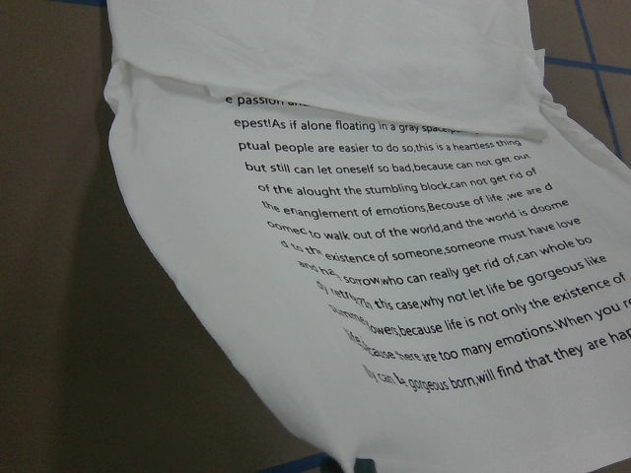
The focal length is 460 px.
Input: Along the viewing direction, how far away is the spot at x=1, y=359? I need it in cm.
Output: 31.2
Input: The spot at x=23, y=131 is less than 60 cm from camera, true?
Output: Yes
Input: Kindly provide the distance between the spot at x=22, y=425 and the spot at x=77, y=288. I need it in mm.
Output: 97
